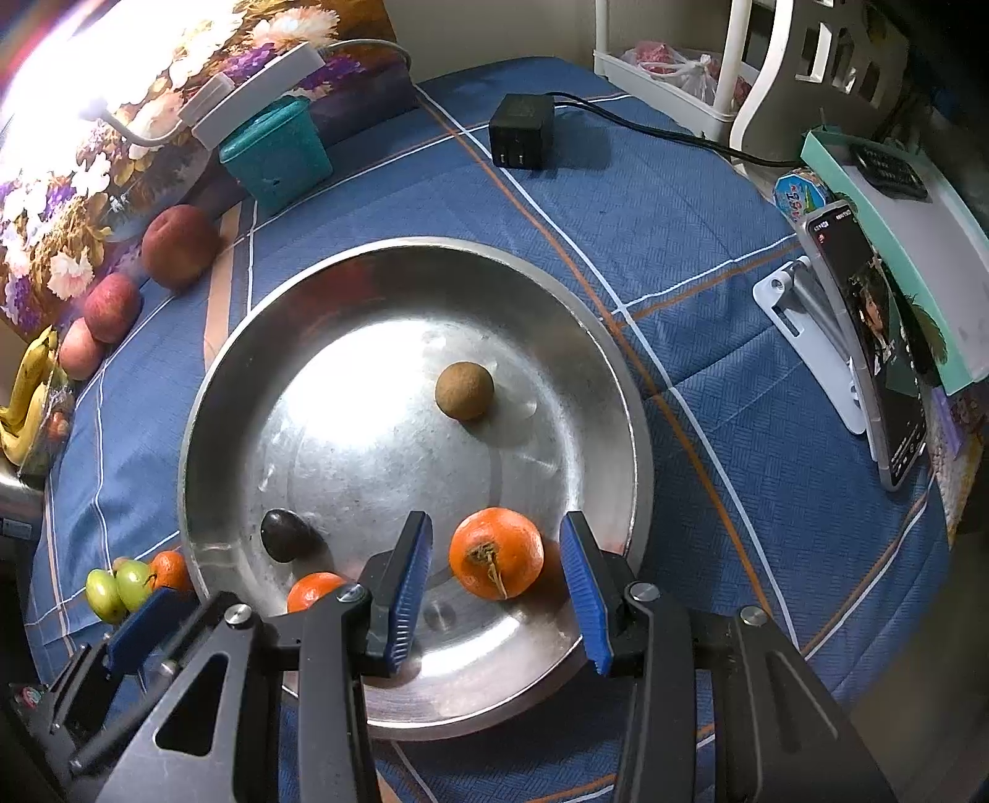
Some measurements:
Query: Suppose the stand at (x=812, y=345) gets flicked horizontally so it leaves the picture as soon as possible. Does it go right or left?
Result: right
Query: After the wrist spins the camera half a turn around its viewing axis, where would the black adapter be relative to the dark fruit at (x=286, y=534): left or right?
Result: left
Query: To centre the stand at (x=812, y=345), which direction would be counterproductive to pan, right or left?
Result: left
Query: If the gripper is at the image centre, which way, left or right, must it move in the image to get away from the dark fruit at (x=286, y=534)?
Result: right
